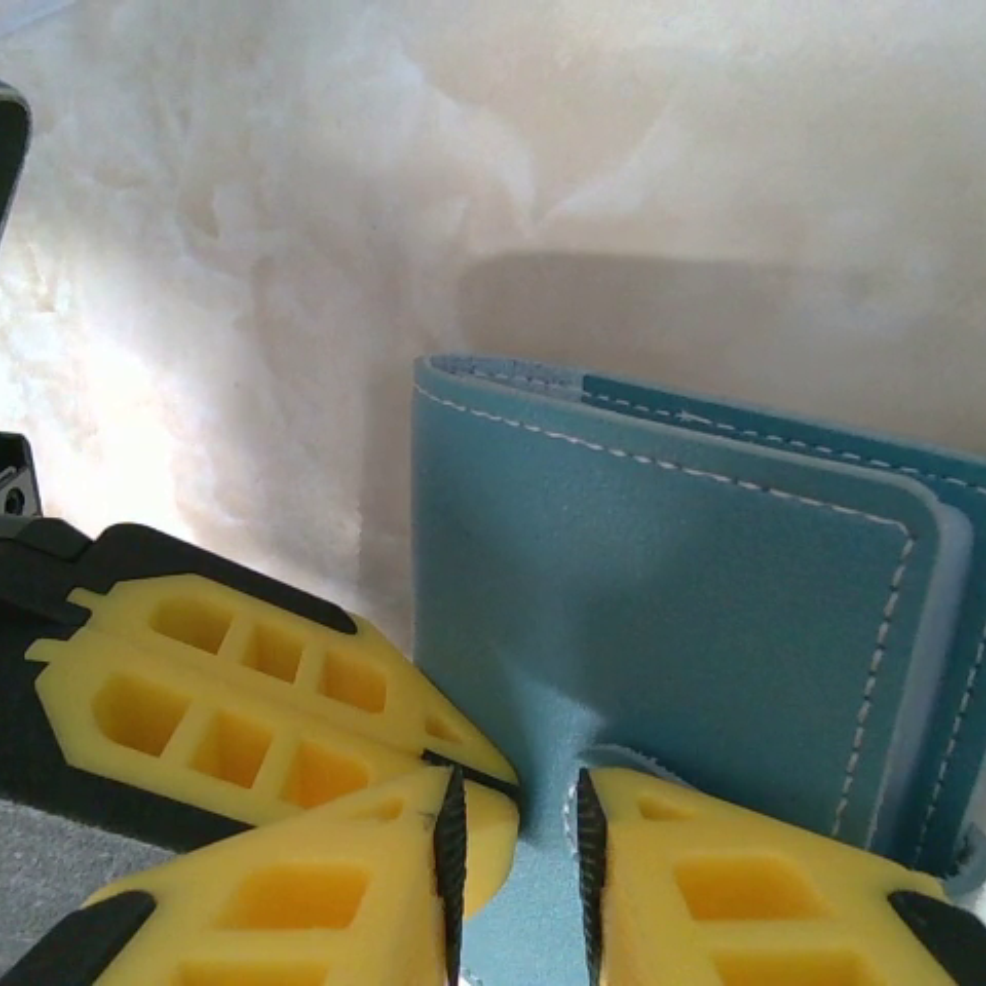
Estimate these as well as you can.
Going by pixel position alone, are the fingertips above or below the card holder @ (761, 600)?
Below.
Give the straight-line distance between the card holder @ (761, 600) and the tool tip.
About 0.037 m.
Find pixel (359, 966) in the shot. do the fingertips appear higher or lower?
Higher.
